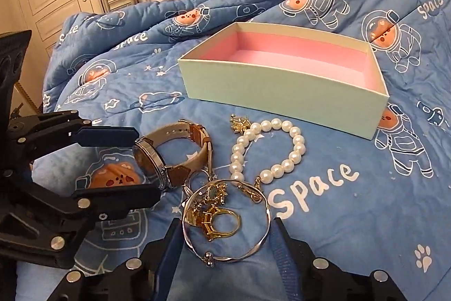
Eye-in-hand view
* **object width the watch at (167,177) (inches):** 2.3
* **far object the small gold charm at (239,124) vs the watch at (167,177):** small gold charm
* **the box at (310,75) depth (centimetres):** 14.7
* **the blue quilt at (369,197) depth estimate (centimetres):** 12.7
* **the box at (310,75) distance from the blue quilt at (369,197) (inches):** 4.0
